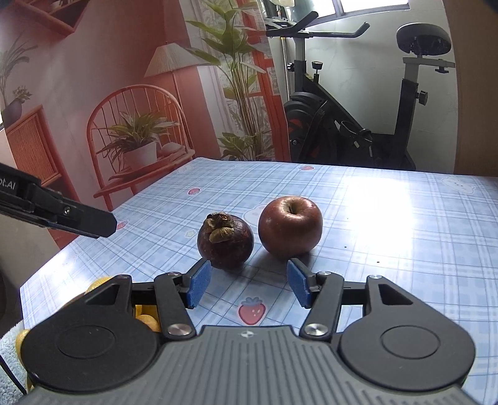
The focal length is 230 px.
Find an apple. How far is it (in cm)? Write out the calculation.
Position in the image: (291, 222)
Edge pixels: (259, 237), (321, 214)
Span in the image = sqrt((321 - 259)^2 + (237 - 214)^2) = 66 px
Physical span: about 6.5 cm
Depth = focal length * physical span / span in the image = 230 * 6.5 / 66 = 22.7 cm
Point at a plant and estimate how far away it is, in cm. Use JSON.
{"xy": [137, 131], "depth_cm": 80.4}
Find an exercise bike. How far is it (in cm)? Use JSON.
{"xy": [326, 134], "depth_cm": 105.6}
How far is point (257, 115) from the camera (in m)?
1.04
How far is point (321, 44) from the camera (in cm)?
106.6
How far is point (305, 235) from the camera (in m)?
0.21
